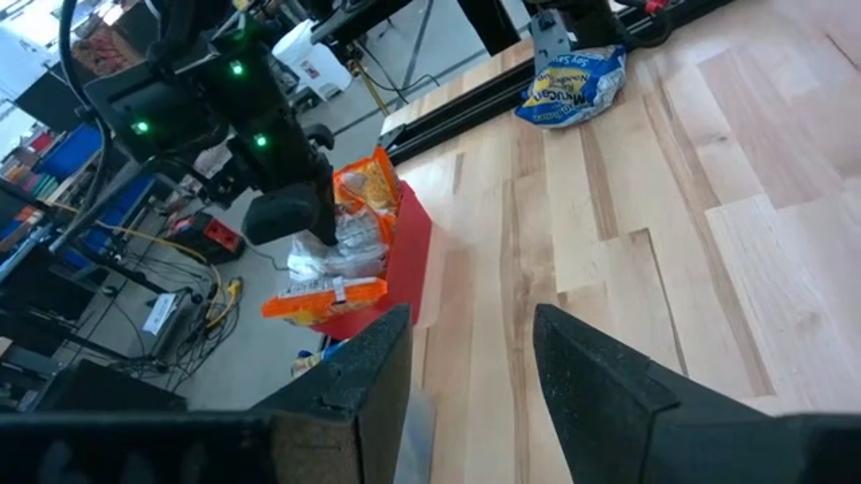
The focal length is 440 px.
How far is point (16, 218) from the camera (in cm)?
283.5
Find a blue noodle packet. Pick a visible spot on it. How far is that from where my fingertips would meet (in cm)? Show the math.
Where the fingertips would meet: at (474, 322), depth ~ 11.0 cm
Blue noodle packet: at (575, 86), depth ~ 51.5 cm
Ahead = object depth - fingertip depth = 51.5 - 11.0 = 40.5 cm
Right of the fingertips ~ 15.7 cm
Down from the fingertips ~ -20.8 cm
Straight-line distance = sqrt(ahead**2 + right**2 + down**2) = sqrt(40.5**2 + 15.7**2 + (-20.8)**2) = 48.2 cm
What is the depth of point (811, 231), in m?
0.306
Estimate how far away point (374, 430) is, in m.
0.067
